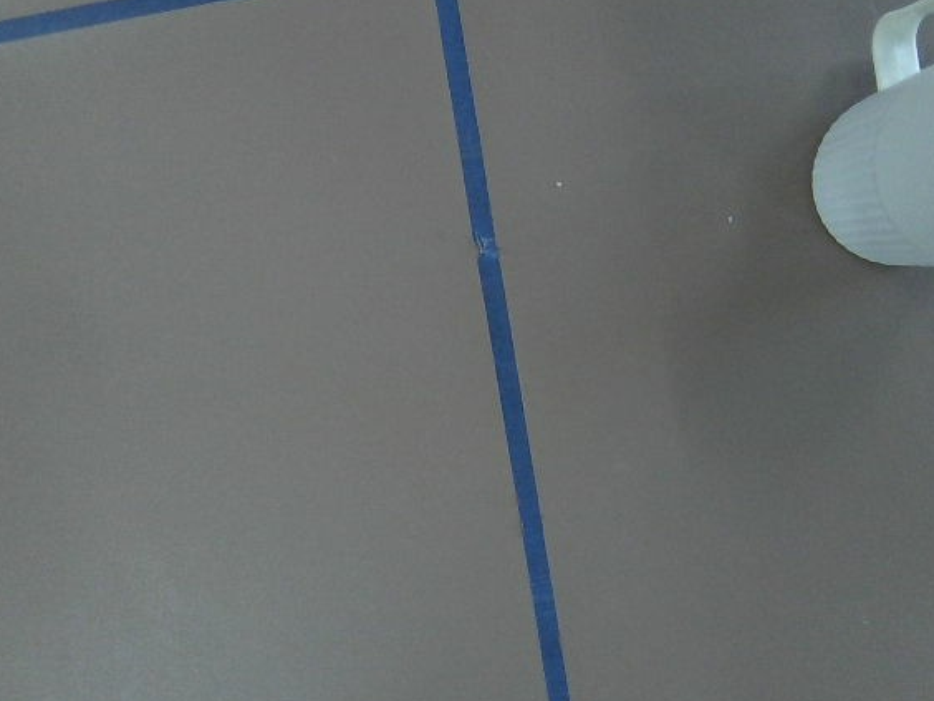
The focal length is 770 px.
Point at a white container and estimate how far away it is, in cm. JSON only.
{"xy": [878, 168], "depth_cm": 29.3}
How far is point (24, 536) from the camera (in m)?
0.37
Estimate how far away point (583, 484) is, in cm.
35.9
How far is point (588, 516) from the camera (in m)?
0.36
